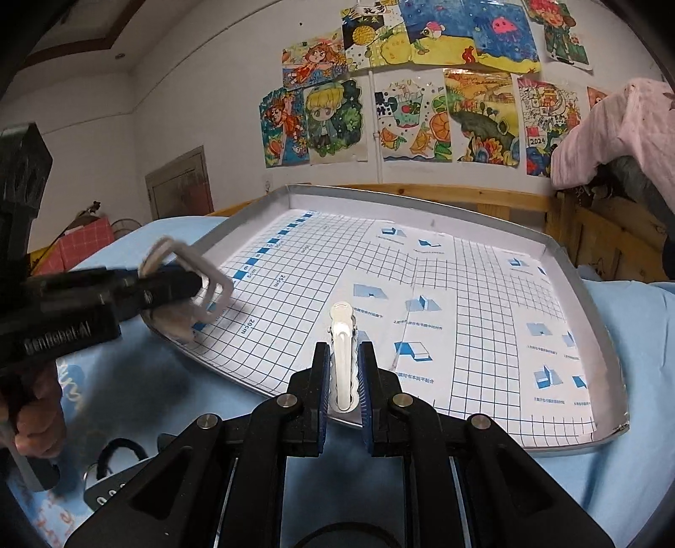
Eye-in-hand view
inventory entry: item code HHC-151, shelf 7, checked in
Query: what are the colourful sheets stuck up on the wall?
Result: they're colourful drawings or paintings.
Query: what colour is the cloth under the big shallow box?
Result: it's light blue.
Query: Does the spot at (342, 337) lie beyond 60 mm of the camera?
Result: yep
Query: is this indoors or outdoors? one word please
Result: indoors
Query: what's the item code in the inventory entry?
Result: it's HHC-151
